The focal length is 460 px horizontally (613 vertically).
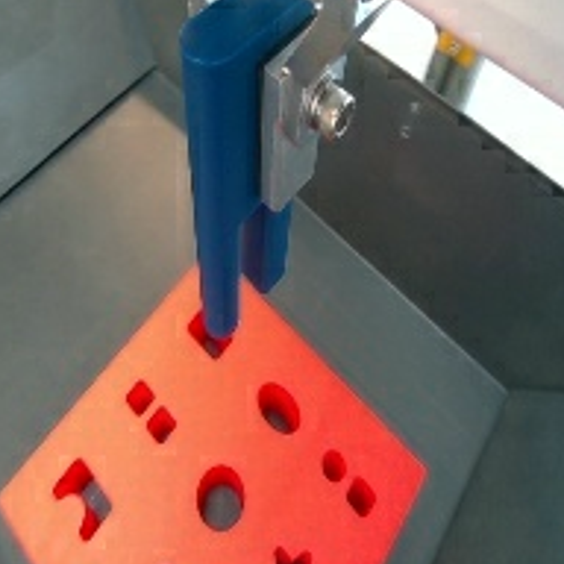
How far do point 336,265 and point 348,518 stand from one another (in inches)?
7.91

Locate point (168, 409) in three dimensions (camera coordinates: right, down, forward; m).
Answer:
(-0.090, 0.076, 0.362)

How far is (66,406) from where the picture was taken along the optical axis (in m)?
0.402

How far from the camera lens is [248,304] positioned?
405mm

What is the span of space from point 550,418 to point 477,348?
0.239ft

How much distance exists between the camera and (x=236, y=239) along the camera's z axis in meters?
0.148

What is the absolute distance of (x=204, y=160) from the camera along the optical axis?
0.402 ft

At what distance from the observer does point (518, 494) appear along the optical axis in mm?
386

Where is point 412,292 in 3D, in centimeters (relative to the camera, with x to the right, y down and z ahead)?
(13.1, 0.7, 47.9)

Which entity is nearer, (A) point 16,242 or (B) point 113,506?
(B) point 113,506

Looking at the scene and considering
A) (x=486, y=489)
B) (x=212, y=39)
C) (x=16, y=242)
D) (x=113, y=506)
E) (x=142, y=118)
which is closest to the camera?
(x=212, y=39)

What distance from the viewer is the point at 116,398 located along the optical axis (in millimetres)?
360

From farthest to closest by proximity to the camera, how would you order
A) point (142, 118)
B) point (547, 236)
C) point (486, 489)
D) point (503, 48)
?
point (142, 118), point (486, 489), point (547, 236), point (503, 48)

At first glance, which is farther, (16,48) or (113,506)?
(16,48)

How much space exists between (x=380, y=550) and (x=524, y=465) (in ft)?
0.470

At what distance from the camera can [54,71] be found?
501 mm

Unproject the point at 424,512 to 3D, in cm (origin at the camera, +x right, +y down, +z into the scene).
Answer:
(11.9, 14.5, 40.6)

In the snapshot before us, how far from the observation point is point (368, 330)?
1.528 ft

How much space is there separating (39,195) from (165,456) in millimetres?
284

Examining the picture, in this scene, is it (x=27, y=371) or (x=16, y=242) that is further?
(x=16, y=242)

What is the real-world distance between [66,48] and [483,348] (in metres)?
0.514

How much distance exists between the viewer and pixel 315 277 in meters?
0.482

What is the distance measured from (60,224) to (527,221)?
0.445 m
